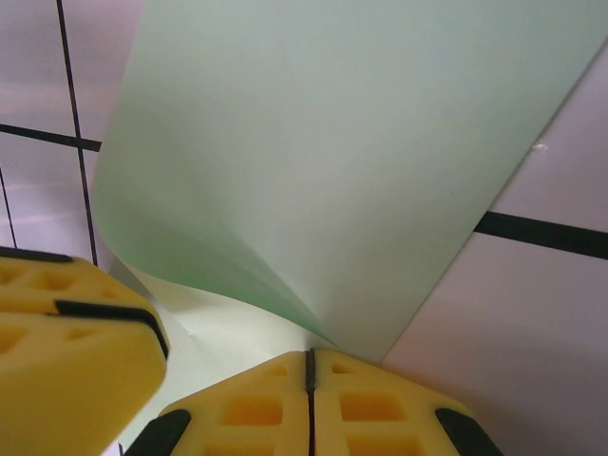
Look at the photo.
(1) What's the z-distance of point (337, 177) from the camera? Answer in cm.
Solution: Approximately 7.8 cm.
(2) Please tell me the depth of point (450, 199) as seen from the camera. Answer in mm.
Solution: I'd estimate 66 mm.
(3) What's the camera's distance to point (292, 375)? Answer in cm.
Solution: That's 7.6 cm.
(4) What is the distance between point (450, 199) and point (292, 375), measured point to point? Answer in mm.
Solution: That's roughly 46 mm.
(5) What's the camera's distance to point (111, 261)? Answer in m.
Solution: Around 0.150 m.
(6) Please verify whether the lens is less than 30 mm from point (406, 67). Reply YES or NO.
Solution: NO
